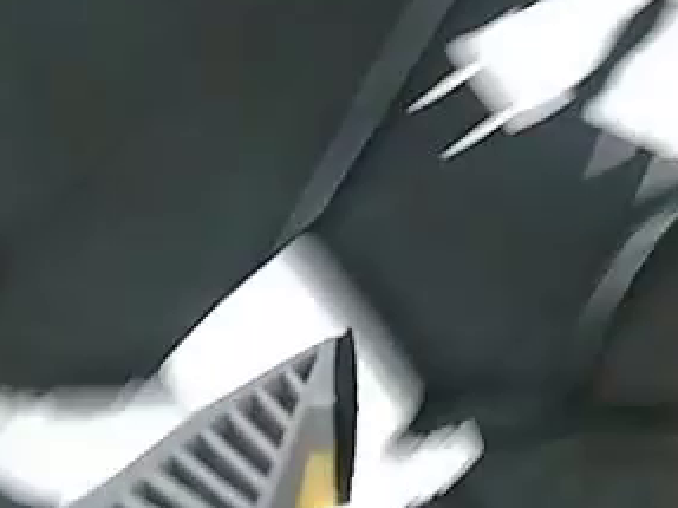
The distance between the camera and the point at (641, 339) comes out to 24.0 cm.
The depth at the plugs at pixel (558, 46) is 22.7 cm.
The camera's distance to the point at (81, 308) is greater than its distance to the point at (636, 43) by 4.4 cm.
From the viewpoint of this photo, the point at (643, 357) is 24.1 cm away.
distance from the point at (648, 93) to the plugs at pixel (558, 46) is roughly 2.2 cm
